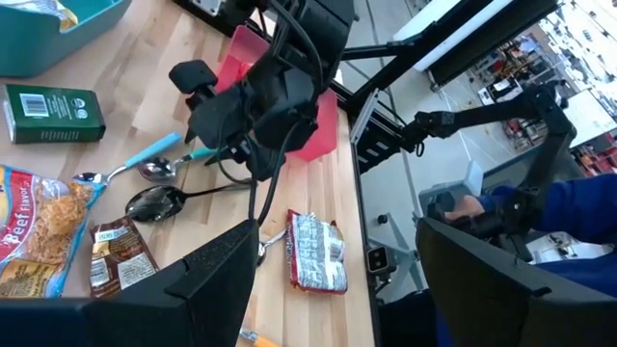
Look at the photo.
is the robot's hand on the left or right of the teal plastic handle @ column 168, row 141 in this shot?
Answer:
right
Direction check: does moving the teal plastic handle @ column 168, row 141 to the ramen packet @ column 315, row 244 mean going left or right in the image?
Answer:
right
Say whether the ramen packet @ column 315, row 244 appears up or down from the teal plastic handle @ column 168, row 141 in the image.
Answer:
down
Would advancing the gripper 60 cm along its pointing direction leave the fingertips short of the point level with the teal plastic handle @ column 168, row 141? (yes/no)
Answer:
no
